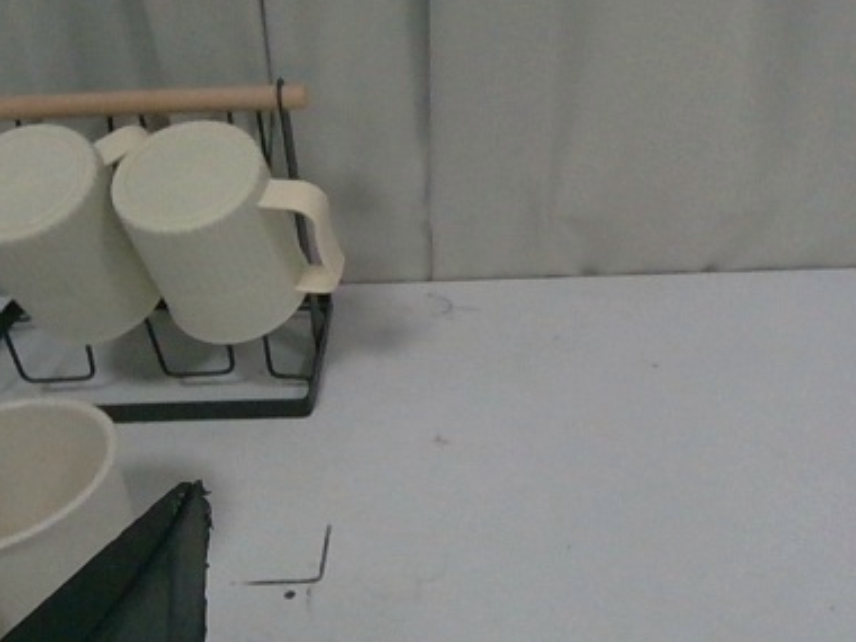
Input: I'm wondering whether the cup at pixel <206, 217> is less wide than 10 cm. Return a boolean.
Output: True
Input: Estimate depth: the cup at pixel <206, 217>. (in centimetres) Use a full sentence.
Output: Relative to the camera, the cup at pixel <206, 217> sits at a depth of 42.1 cm.
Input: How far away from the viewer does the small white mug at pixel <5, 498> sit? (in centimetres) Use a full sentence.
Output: The small white mug at pixel <5, 498> has a depth from the camera of 39.7 cm.
